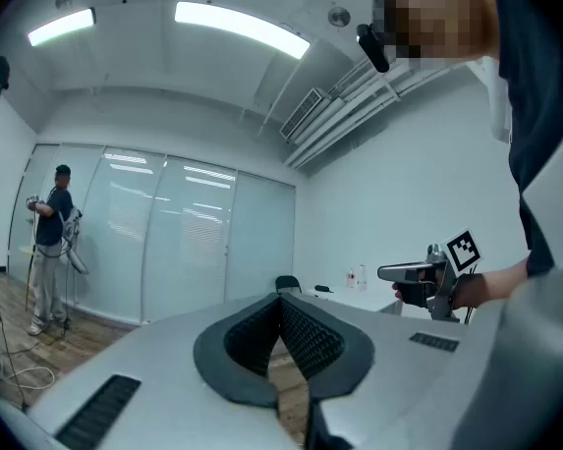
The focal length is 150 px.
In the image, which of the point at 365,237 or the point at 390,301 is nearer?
the point at 390,301

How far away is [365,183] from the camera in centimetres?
173.9

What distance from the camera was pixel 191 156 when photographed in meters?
1.92

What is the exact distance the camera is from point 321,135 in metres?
2.01

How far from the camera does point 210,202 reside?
6.599 ft

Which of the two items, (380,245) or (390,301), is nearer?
(390,301)

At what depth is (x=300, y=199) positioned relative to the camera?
273.9cm

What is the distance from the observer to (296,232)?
8.519 feet

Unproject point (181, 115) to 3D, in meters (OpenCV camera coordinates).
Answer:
(-1.704, -1.866, 1.868)

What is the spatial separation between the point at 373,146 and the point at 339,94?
825 mm

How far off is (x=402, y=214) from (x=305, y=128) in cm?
177.8

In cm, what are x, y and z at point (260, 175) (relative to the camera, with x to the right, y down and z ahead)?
(-35.0, -84.8, 242.9)

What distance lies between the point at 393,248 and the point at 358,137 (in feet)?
5.42

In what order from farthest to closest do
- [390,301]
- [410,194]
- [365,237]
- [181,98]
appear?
[181,98] > [365,237] > [410,194] > [390,301]

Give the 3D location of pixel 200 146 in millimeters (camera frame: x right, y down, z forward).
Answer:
(-1282, -1245, 2013)

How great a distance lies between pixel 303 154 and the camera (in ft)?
7.95

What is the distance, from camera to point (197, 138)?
6.552ft

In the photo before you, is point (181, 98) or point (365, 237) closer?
point (365, 237)

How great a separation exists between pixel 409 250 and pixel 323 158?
2064mm

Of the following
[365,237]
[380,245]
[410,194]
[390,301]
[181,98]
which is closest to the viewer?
[390,301]

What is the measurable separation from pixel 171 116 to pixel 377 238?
11.650 feet

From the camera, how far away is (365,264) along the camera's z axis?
5.213 ft

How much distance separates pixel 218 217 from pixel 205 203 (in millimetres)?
274
